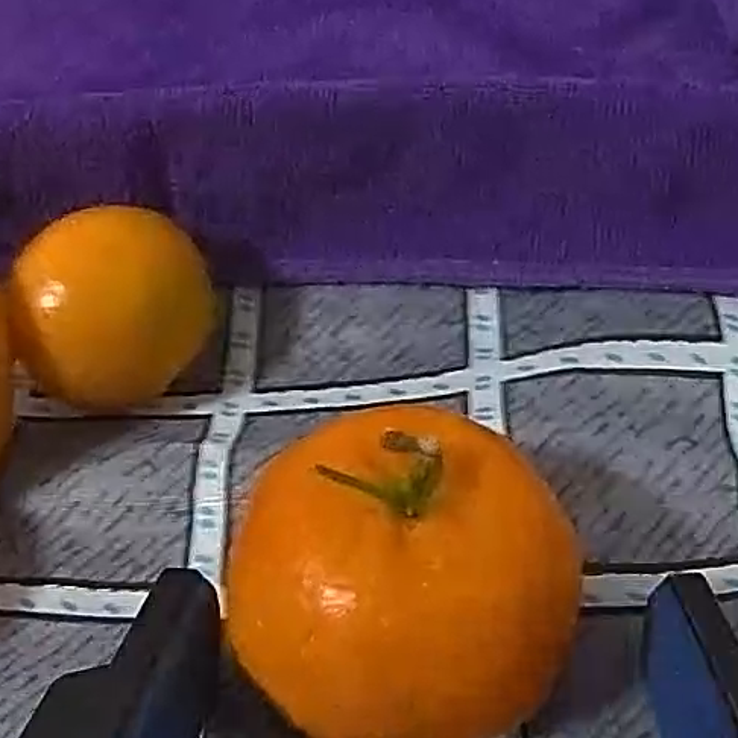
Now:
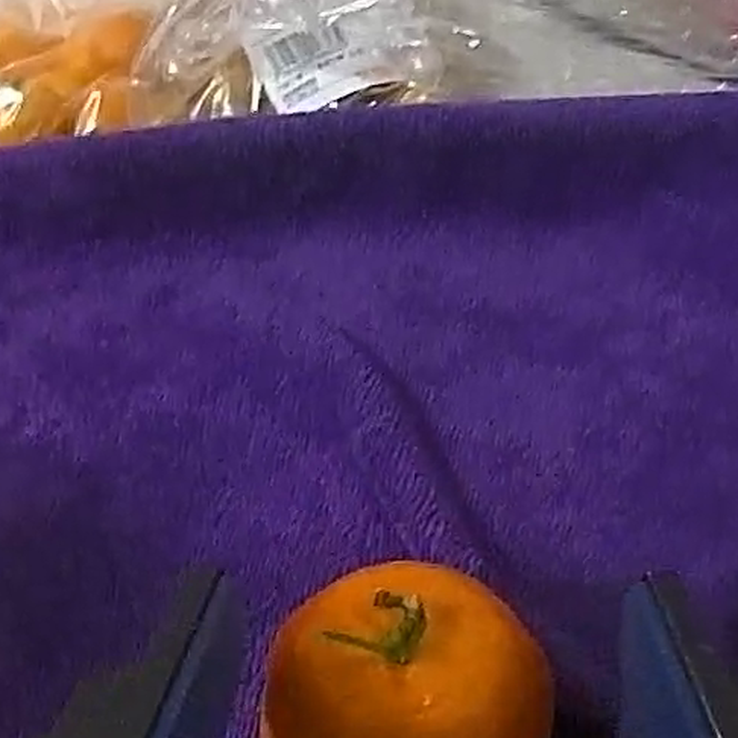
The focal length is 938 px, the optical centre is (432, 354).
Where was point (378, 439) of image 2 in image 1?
out of view
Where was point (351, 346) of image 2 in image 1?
out of view
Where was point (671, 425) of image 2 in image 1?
out of view
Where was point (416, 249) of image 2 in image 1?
out of view
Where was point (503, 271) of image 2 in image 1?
out of view
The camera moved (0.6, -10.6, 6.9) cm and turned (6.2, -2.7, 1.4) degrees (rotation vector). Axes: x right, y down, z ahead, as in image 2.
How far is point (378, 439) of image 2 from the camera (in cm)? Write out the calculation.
Match in image 1: out of view, so can't triangulate
Estimated depth: about 18.9 cm
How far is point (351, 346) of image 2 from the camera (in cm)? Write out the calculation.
Match in image 1: out of view, so can't triangulate
Estimated depth: about 20.9 cm
